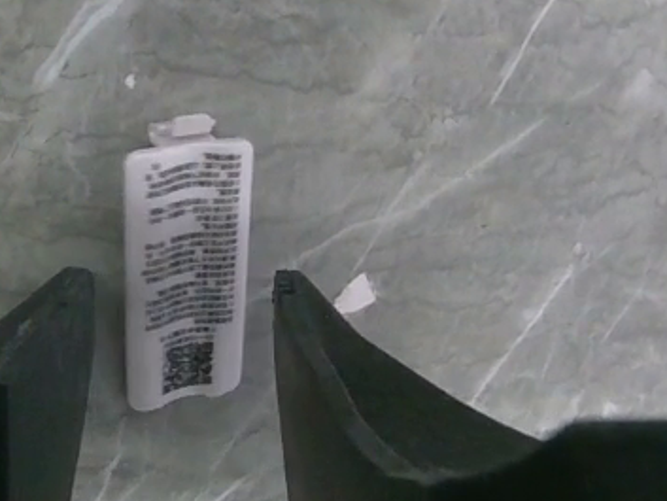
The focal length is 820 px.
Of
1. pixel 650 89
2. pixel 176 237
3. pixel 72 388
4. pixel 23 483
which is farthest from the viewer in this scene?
pixel 650 89

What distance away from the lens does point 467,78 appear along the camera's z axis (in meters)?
0.172

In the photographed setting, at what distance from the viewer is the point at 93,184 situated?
14.3cm

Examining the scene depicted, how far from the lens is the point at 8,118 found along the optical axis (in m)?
0.131

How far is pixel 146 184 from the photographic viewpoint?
0.475 feet

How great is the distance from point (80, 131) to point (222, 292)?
1.71 inches

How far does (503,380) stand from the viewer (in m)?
0.210

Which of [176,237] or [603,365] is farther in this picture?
[603,365]

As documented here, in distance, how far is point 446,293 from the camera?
0.628ft

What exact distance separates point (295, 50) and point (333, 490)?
0.097 m

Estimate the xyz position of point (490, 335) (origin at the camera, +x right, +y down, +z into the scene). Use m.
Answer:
(0.036, 0.019, 0.203)

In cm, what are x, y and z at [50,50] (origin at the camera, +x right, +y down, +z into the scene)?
(-4.8, -3.4, 13.0)

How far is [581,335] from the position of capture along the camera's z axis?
0.217 m

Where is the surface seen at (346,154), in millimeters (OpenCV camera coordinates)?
(2, -19, 165)

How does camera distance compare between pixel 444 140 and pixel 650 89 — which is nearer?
pixel 444 140

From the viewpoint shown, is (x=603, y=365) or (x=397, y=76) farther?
(x=603, y=365)

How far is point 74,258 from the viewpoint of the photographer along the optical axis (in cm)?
14.6

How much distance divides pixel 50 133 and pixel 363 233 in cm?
6.9

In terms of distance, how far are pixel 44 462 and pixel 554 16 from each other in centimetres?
13.4

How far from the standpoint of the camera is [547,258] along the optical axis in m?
0.202

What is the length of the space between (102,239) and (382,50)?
65mm

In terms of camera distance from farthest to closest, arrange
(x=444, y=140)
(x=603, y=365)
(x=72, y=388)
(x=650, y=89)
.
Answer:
1. (x=603, y=365)
2. (x=650, y=89)
3. (x=444, y=140)
4. (x=72, y=388)

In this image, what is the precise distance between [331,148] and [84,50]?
0.053m
